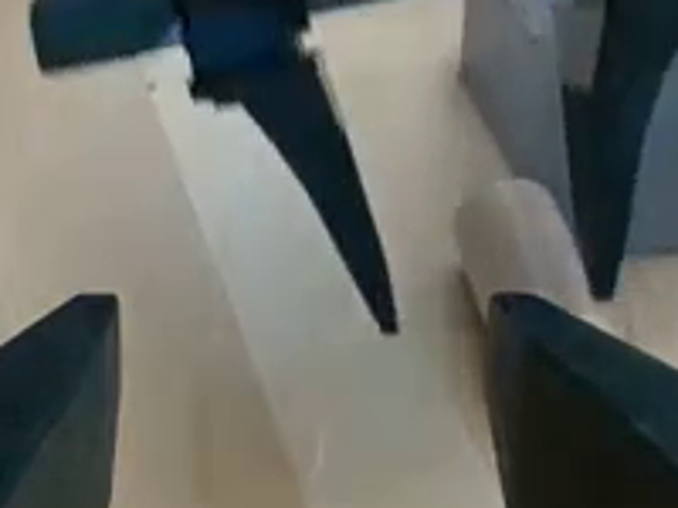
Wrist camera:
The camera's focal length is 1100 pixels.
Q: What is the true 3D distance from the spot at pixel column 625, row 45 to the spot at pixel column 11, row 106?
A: It's about 215 mm.
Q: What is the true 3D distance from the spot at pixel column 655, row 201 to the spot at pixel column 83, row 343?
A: It's about 260 mm.
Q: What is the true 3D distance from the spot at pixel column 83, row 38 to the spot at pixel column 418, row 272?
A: It's about 134 mm.
